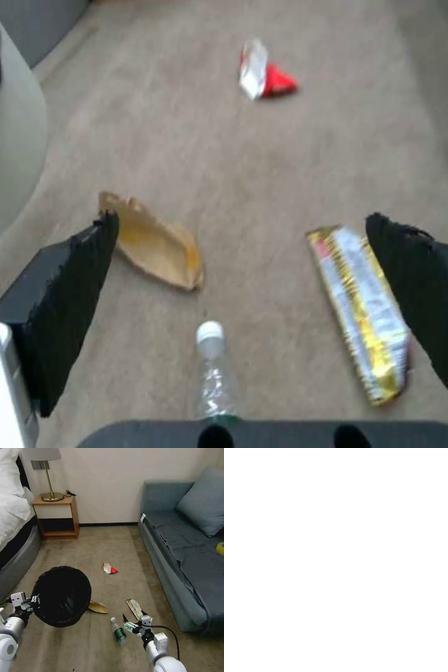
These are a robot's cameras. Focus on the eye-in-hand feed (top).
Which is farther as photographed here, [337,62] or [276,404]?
[337,62]

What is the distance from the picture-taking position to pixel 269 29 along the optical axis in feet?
2.859

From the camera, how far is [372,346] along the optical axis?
1.090ft

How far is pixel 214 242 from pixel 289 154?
200mm

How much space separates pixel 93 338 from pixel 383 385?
35.5cm

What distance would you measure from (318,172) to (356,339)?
0.242 meters

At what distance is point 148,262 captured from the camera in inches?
16.86

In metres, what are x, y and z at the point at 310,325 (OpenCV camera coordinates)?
(0.107, 0.094, 0.376)

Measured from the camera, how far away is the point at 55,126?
73.6 cm

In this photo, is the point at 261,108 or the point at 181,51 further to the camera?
the point at 181,51

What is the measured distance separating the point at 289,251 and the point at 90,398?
0.296m

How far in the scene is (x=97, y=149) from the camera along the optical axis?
651 millimetres

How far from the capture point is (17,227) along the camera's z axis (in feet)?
1.807

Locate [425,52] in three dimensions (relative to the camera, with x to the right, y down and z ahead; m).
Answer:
(0.454, -0.291, 0.687)

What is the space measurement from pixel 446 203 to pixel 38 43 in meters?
1.141

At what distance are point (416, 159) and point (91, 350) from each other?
549mm

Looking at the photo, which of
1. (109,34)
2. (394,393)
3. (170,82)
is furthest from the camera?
(109,34)

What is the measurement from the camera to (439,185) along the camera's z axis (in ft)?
1.540

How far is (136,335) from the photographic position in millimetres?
399

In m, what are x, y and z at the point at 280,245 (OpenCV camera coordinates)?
(0.083, 0.024, 0.448)

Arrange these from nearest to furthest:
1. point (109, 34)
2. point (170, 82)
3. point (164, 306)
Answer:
1. point (164, 306)
2. point (170, 82)
3. point (109, 34)

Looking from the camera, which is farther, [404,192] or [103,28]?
[103,28]

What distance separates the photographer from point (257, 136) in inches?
23.72
